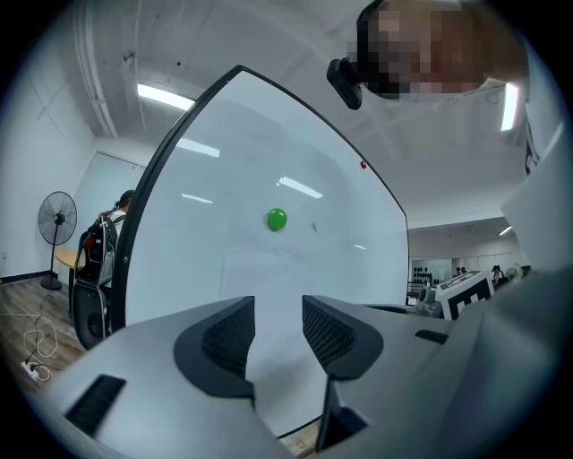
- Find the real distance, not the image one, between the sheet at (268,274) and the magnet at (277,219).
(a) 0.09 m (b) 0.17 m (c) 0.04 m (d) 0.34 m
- a
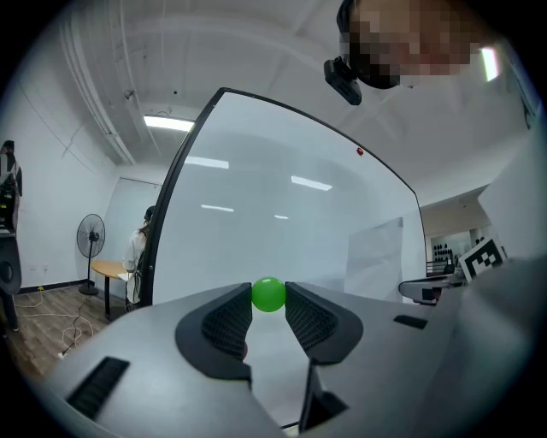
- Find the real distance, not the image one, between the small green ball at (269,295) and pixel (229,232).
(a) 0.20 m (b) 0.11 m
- b
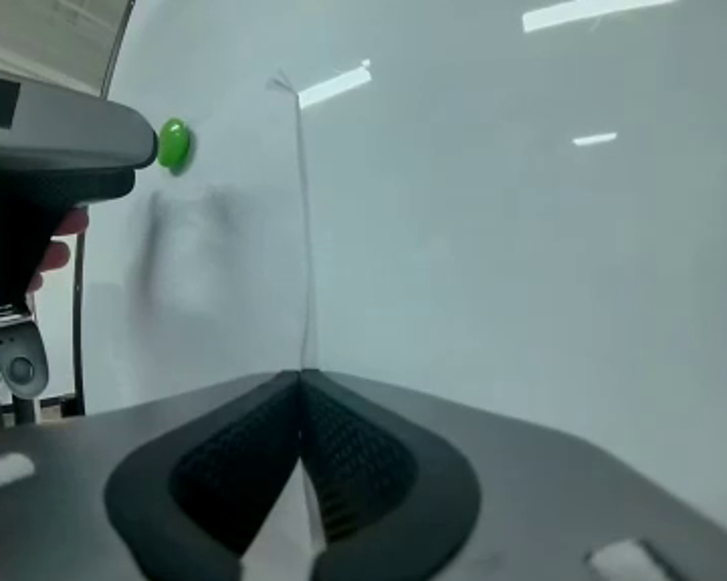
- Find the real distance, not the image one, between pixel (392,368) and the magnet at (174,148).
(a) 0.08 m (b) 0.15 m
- b
